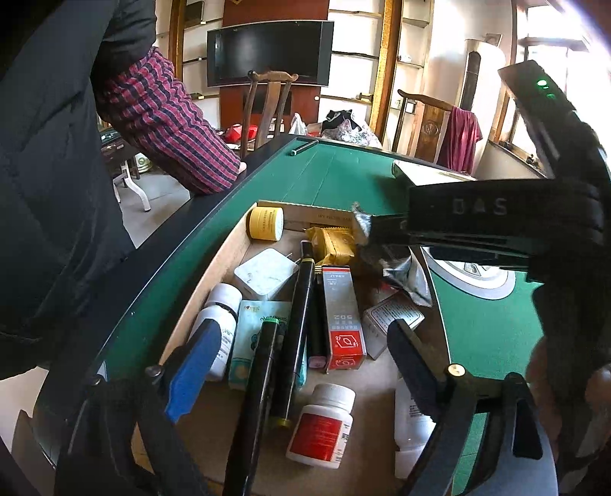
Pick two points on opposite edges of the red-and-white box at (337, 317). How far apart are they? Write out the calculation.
True size ≈ 2.5 cm
Edge pixels: (326, 318), (359, 317)
Size in the image = sqrt((359 - 326)^2 + (318 - 317)^2) = 33 px
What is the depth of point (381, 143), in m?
1.89
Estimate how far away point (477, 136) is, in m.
0.89
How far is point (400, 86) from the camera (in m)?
1.56
